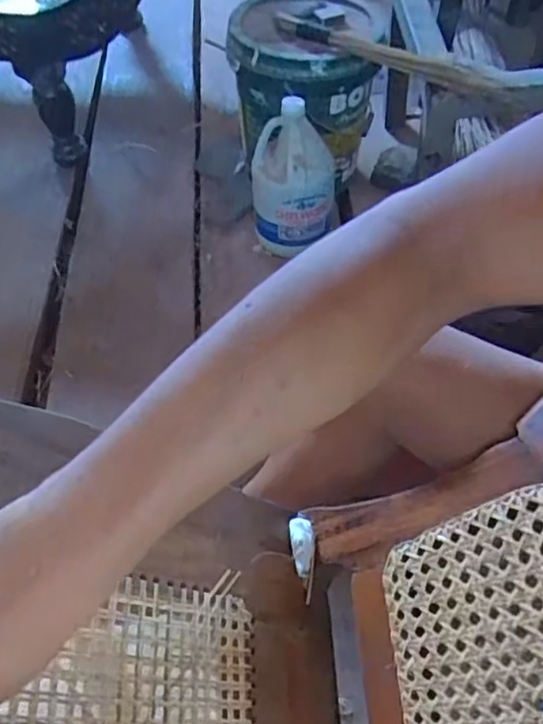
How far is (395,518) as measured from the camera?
1.822 feet

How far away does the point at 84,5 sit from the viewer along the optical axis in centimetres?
114.9

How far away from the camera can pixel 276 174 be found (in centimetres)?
111.4

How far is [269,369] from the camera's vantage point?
28.7 centimetres

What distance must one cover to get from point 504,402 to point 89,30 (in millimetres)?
1054

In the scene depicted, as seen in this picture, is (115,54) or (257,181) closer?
(257,181)

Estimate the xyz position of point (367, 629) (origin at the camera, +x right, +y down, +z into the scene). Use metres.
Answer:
(0.081, 0.227, 0.536)

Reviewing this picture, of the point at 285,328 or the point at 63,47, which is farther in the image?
the point at 63,47

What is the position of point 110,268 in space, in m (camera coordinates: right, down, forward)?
(-0.323, -0.189, 1.261)

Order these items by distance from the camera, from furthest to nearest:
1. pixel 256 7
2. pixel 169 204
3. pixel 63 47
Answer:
pixel 169 204
pixel 63 47
pixel 256 7

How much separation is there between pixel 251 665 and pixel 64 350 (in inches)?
28.67

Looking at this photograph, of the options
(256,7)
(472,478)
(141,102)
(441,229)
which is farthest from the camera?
(141,102)

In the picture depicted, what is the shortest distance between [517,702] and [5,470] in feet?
1.254

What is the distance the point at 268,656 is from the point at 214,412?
0.331 metres

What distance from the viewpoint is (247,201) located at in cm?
130.2

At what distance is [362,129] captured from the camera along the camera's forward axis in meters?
1.242

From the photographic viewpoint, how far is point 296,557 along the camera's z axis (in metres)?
0.580

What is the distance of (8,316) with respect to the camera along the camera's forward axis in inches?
47.47

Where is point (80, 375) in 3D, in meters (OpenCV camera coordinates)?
(-0.330, 0.023, 1.089)

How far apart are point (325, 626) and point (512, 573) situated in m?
0.204

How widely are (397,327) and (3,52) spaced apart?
126.7 centimetres

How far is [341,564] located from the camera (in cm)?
58.4

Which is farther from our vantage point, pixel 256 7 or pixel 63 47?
pixel 63 47
